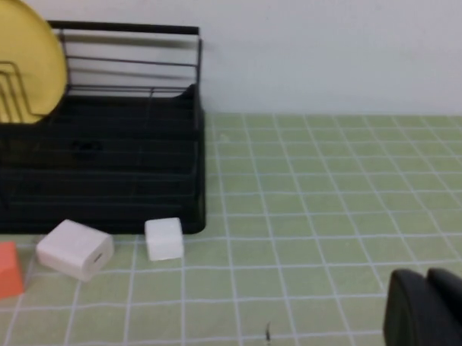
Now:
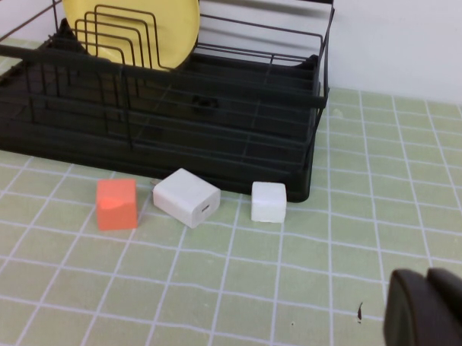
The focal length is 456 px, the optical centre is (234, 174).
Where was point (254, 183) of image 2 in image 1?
[146, 223]
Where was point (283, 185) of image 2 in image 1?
[177, 219]
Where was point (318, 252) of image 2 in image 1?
[221, 280]
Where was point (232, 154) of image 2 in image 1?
[121, 196]
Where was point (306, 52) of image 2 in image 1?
[184, 82]
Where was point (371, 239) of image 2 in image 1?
[270, 257]
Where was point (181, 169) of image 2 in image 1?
[66, 220]
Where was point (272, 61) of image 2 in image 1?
[152, 95]
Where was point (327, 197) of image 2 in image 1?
[224, 222]
